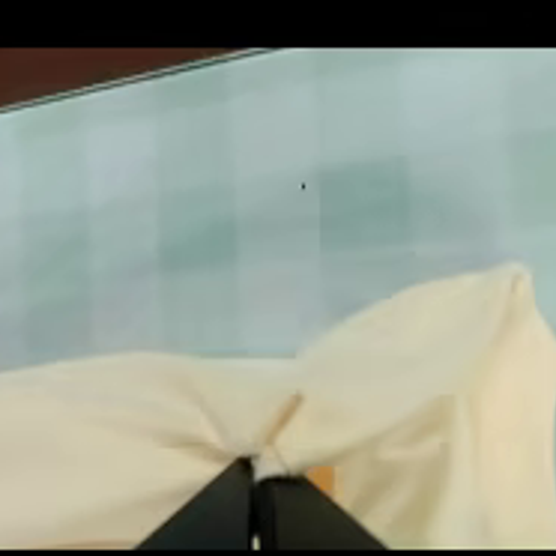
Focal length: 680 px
A string stretched from the point at (213, 195) to the point at (240, 500) would measure 20 centimetres.
Measured from the camera, the point at (121, 118) is 35 centimetres away.
Looking through the camera, the point at (240, 500) is about 15 centimetres away.
The photo places the point at (43, 103) at a depth of 36 centimetres.
Looking through the camera, the point at (213, 195) is about 33 centimetres away.
Measured from the camera, the point at (464, 121) is 30 centimetres away.
